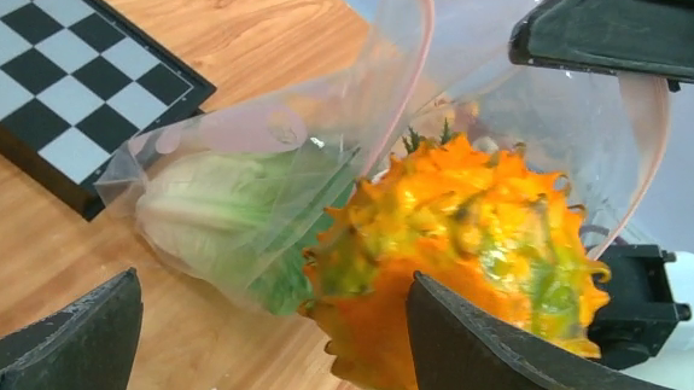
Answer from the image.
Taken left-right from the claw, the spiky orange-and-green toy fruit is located six centimetres to the right.
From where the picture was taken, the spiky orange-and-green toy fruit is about fifteen centimetres away.
